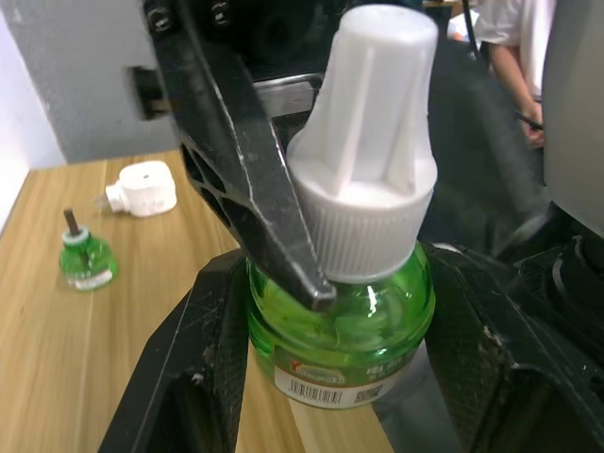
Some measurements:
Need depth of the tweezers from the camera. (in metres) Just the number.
not visible
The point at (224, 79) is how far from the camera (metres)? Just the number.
0.074
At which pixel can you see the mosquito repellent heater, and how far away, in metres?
(140, 190), 0.374 metres
